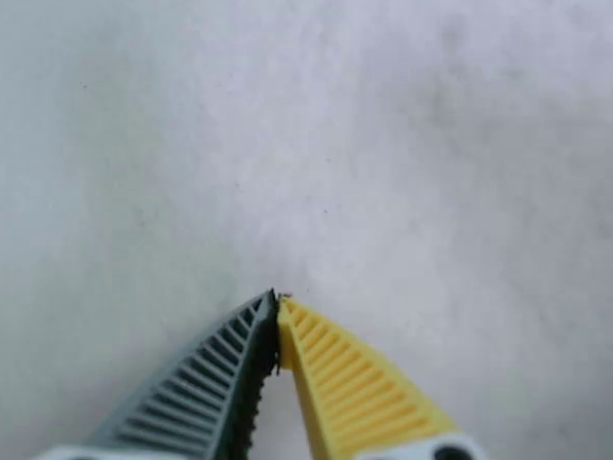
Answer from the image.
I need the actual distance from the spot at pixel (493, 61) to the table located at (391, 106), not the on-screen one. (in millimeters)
38 mm
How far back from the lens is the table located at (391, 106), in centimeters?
16 cm
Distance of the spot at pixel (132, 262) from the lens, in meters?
0.16 m
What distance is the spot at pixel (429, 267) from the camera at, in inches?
6 in
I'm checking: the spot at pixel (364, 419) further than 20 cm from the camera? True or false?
false
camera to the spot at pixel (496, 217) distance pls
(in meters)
0.15 m
